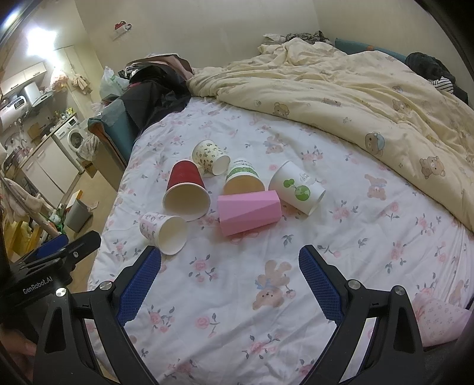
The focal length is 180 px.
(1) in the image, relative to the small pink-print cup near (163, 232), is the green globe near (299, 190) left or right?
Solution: right
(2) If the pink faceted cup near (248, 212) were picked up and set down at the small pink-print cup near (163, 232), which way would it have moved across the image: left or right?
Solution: left
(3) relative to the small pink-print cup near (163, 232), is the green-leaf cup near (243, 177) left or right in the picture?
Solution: right
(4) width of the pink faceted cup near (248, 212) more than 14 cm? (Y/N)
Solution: N
